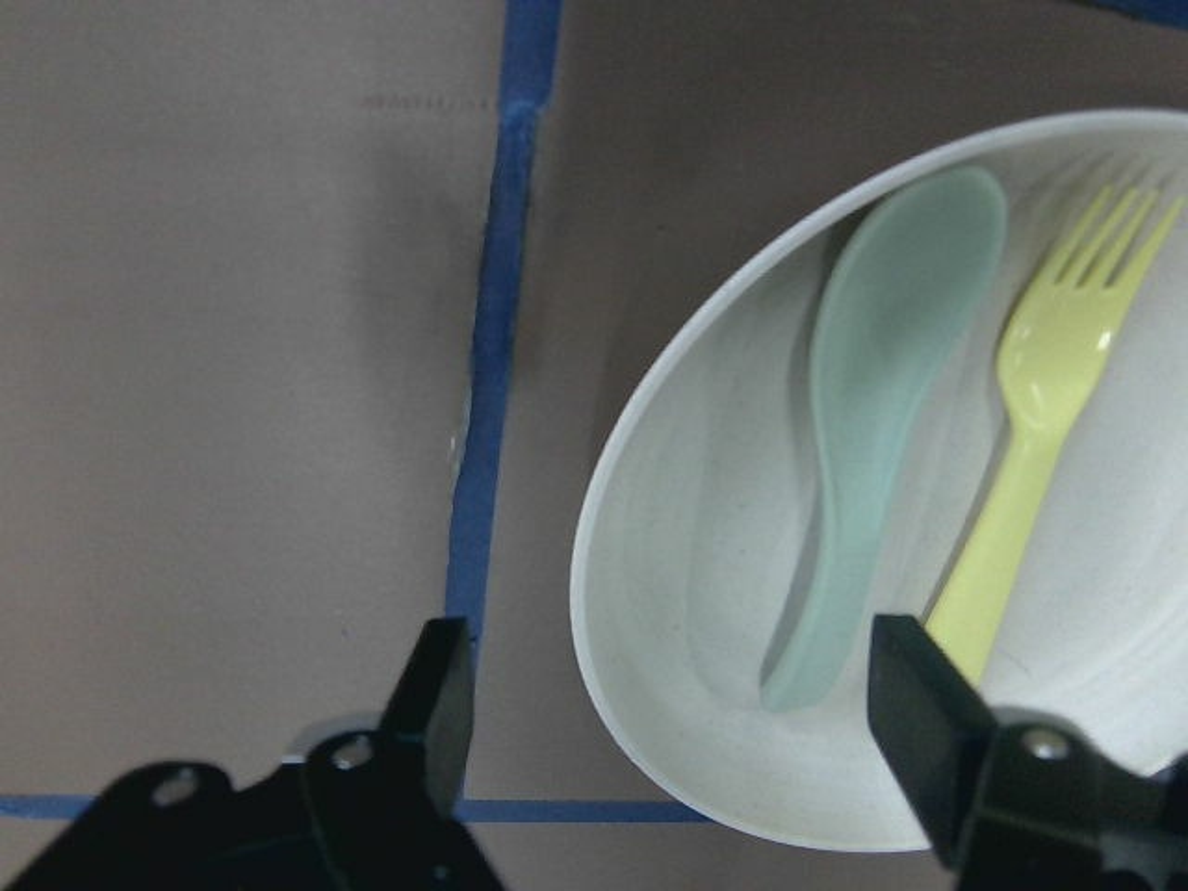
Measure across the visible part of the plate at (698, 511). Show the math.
Real size ≈ 17.2 cm
Edges: (699, 810), (967, 137)
Size in the image = √((967 - 699)² + (810 - 137)²) = 724 px
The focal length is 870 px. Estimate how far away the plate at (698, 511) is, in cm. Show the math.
Distance = focal length · real size / size in the image = 870 · 17.2 / 724 = 20.7 cm
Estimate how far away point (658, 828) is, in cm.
27.3
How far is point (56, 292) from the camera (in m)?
0.172
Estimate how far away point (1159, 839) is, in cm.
9.6
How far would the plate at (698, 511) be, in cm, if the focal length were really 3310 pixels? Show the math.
Distance = focal length · real size / size in the image = 3310 · 17.2 / 724 = 78.6 cm
